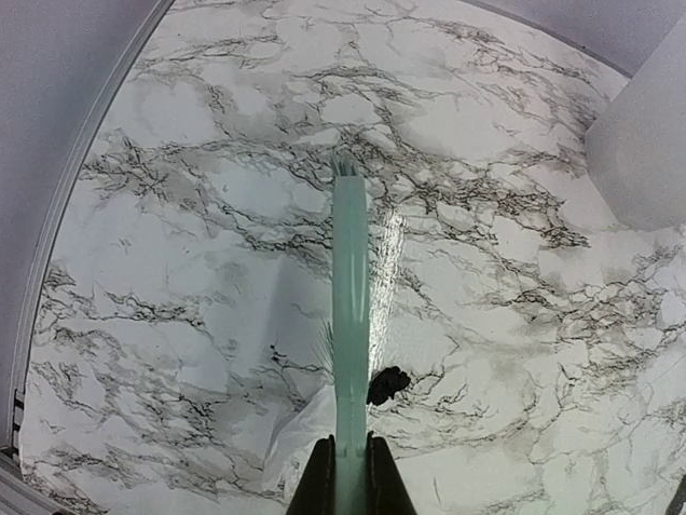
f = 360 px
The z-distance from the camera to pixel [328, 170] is 0.325 m.
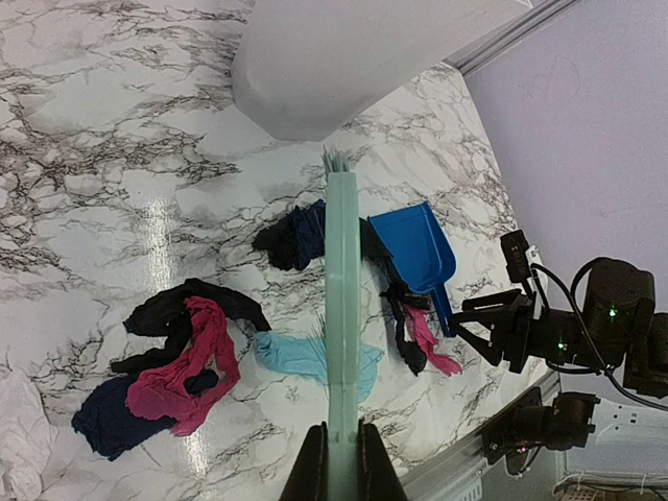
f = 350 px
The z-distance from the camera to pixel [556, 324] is 0.323 m.
